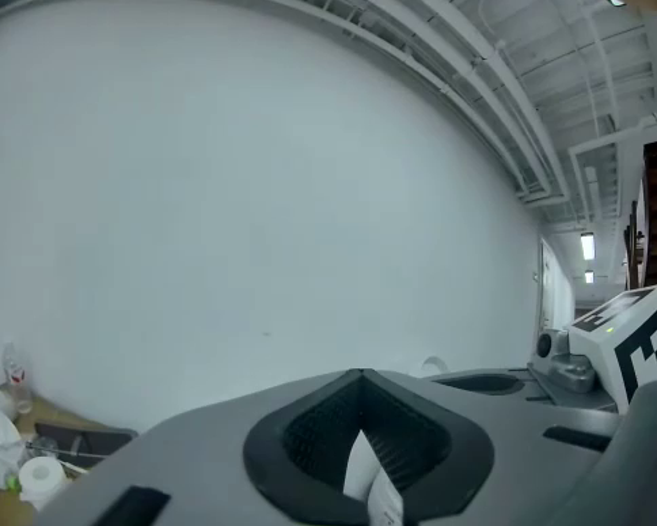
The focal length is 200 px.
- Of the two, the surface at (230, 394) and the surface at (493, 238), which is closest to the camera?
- The surface at (230, 394)
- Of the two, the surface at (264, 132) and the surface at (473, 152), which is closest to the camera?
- The surface at (264, 132)
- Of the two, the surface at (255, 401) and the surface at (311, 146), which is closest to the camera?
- The surface at (255, 401)
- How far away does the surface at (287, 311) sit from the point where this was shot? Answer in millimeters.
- 632mm
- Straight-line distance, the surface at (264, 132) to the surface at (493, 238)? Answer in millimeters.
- 1516mm
